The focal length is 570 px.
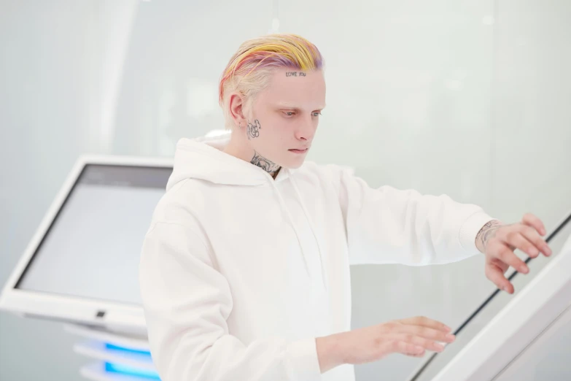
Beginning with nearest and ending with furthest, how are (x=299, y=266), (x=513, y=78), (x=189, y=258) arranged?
(x=189, y=258), (x=299, y=266), (x=513, y=78)

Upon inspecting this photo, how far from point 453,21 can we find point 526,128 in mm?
482

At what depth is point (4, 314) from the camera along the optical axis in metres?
3.13

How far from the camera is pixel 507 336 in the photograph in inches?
27.2

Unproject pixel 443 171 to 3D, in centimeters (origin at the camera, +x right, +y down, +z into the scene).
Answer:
(62, -7, 222)

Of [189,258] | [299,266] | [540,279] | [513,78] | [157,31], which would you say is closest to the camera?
[540,279]

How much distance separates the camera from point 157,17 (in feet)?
8.56

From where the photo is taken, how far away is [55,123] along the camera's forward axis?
9.52 ft

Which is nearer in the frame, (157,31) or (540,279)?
(540,279)

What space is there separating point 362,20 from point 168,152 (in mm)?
1048

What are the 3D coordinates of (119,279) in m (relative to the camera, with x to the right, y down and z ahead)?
(-0.64, 0.34, 2.20)

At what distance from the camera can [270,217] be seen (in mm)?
1290

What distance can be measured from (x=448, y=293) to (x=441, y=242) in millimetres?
1041

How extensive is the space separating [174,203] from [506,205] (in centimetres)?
145

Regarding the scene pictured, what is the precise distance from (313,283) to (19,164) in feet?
7.47

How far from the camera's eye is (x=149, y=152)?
8.78ft

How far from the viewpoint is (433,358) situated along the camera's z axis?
108 cm

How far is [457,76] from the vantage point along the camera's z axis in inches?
85.3

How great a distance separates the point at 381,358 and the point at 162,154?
1960mm

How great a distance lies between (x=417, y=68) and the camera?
222 cm

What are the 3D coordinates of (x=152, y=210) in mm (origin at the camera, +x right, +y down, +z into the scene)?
(-542, 81, 2322)

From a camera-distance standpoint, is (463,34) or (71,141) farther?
(71,141)

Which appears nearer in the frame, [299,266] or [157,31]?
[299,266]
